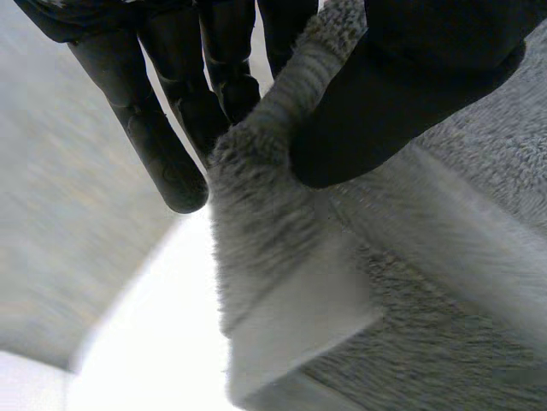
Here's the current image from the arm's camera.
What distance separates the surface at (132,314) from the camera?
A: 37.8 inches B: 20.5 inches
B
What distance separates the surface at (99,94) from the camera?
A: 72.4 inches B: 37.9 inches C: 19.8 inches D: 138.3 inches
C
What distance separates the surface at (95,300) from the camera?
A: 40.4 inches B: 22.3 inches C: 132.0 inches D: 73.0 inches
B
What distance separates the surface at (156,193) from the camera?
A: 22.8 inches B: 10.5 inches
A
